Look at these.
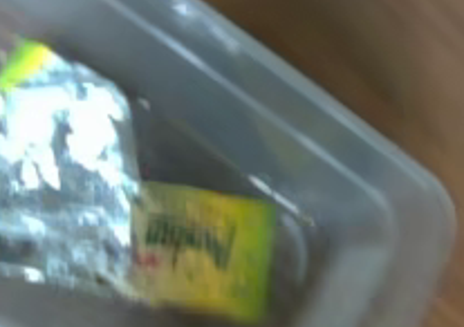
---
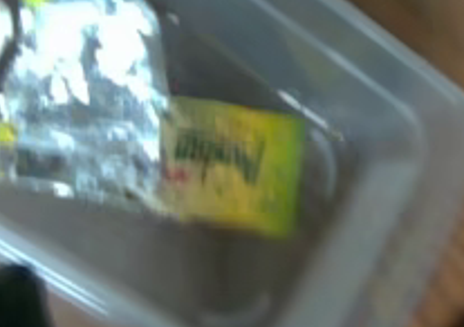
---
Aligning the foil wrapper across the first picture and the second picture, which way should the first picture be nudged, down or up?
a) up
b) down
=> a
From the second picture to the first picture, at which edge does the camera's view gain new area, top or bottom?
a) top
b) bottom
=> a
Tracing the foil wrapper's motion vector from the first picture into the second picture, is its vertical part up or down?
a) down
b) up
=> b
